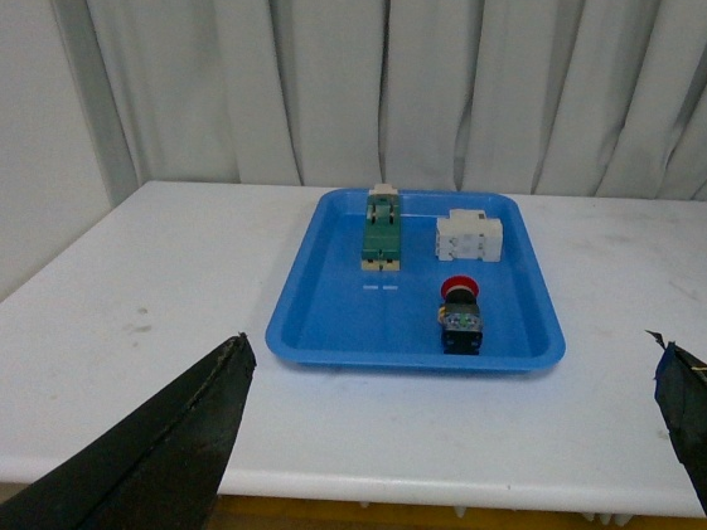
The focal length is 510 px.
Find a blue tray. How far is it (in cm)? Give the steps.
Position in the image: (343, 315)
Edge pixels: (288, 275), (544, 284)
Size in the image = √((544 − 288)² + (284 − 275)²) = 256 px
Real size ≈ 25.9 cm
Distance from the camera = focal length × real size ÷ size in the image = 510 × 25.9 ÷ 256 = 51.6 cm
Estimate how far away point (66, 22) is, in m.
0.592
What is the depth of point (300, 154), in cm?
73.2
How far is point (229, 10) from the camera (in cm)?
60.9
